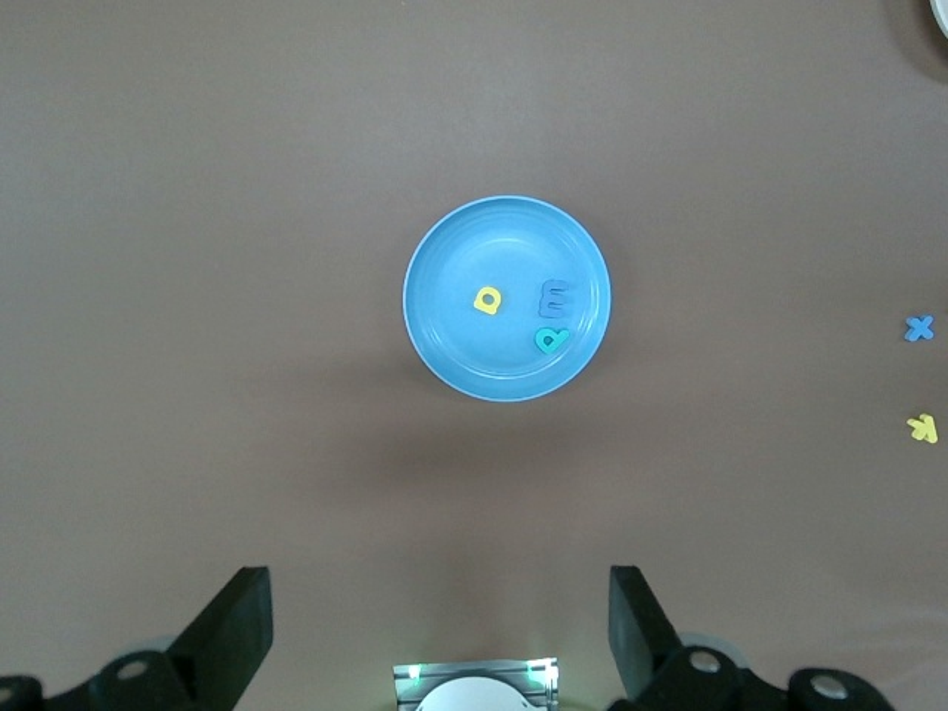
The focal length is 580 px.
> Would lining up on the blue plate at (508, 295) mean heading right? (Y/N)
Y
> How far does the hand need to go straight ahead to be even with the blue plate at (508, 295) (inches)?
16.0
